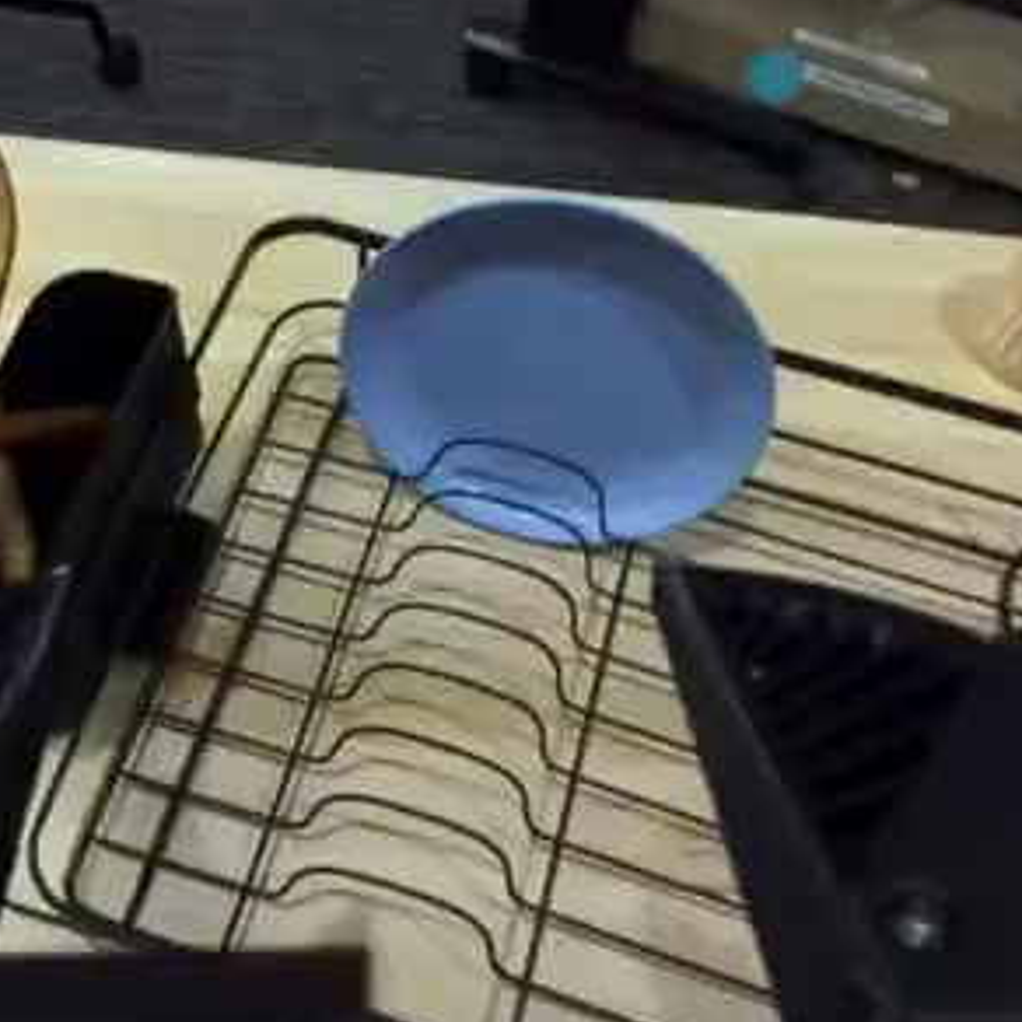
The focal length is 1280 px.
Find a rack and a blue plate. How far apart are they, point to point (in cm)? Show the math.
Rack: at (390, 771), depth: about 52.6 cm
Blue plate: at (554, 348), depth: about 52.9 cm
Offset across the image: about 18.7 cm
Depth offset = 52.9 - 52.6 = 0.3 cm
Total distance = sqrt(offset across the image^2 + depth offset^2) = sqrt(18.7^2 + 0.3^2) = 18.7 cm
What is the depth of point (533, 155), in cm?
196.8
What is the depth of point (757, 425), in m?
0.503
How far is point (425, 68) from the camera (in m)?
2.061
